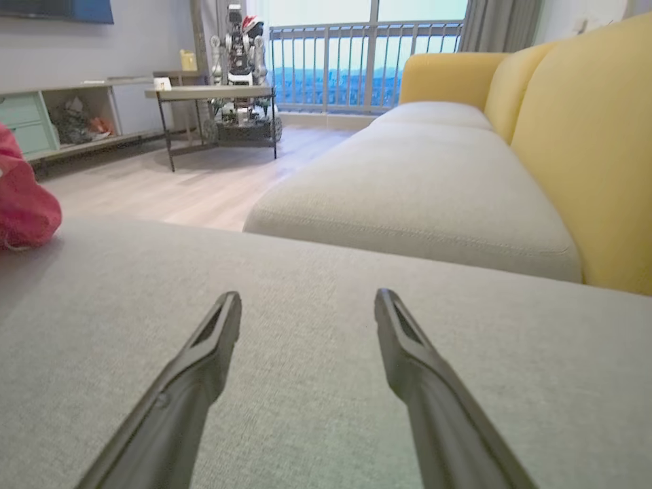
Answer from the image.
Prompt: Not the pixel distance, the real one: how far is the spot at pixel 488,127 from the spot at pixel 300,208?
(A) 1.9 meters
(B) 1.2 meters
Response: B

Prompt: What is the distance between the camera and the spot at pixel 44,56?
(A) 0.9 meters
(B) 2.0 meters
(C) 0.4 meters
Response: B

Prompt: How much deeper does the spot at pixel 377,39 sit in the image than the spot at pixel 300,208?
(A) 2.7 meters
(B) 4.3 meters
Response: A

Prompt: What distance separates the spot at pixel 488,127 from the camera?
(A) 0.7 meters
(B) 1.5 meters
Response: B

